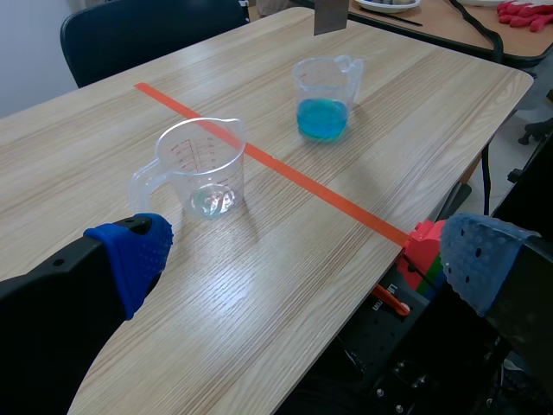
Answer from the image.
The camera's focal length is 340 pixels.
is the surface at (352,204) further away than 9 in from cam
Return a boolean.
true
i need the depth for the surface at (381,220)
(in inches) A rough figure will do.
16 in
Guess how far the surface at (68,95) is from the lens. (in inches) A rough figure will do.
23 in
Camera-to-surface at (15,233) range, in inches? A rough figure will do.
15 in
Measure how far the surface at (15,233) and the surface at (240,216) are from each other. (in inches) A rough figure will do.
10 in
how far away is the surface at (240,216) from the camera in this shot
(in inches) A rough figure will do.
16 in
